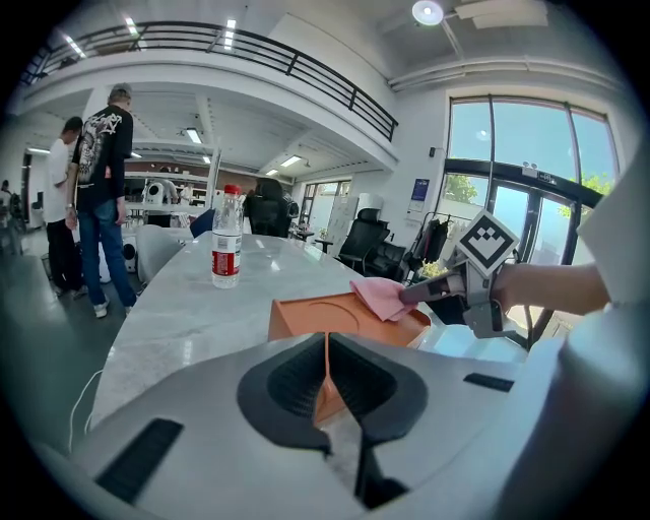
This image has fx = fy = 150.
Estimate how far from the lens the cloth located at (378, 298) is. 0.26 meters
Which of the two, pixel (222, 294) or pixel (352, 184), is further from the camera? pixel (352, 184)
At what distance from the camera does pixel (412, 135) appear? 2.53 meters
